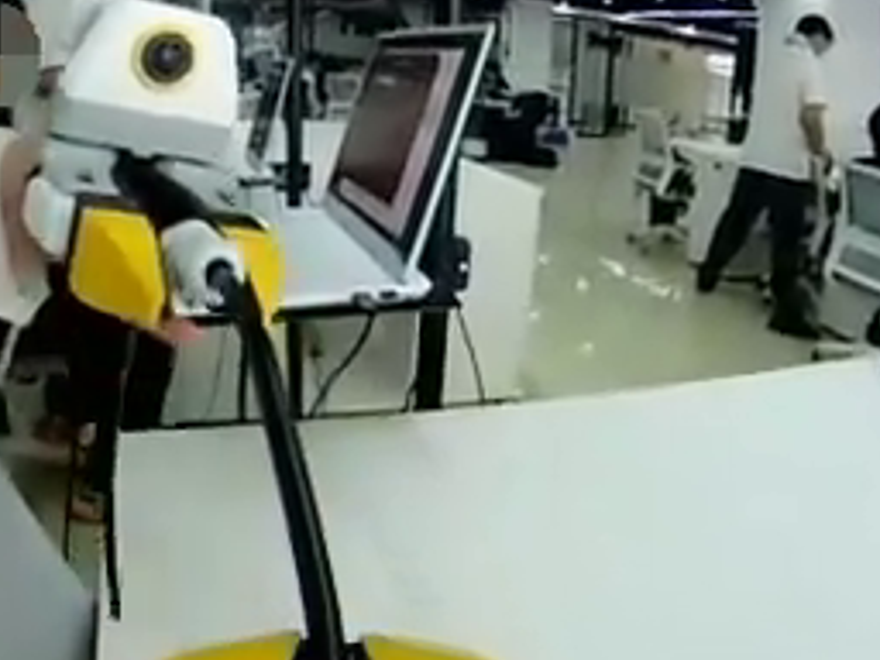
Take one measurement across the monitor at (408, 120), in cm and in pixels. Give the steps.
Real size ~ 22.2 cm
Endpoints: (374, 231), (438, 28)
Size in pixels = sqrt((438 - 374)**2 + (231 - 28)**2) = 213 px
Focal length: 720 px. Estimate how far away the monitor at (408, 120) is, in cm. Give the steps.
Distance from the camera = focal length * real size / size in pixels = 720 * 22.2 / 213 = 75.0 cm
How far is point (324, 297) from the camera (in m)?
0.628
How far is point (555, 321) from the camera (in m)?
3.327
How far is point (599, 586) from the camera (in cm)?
48.2
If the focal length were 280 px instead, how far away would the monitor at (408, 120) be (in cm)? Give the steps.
Distance from the camera = focal length * real size / size in pixels = 280 * 22.2 / 213 = 29.2 cm
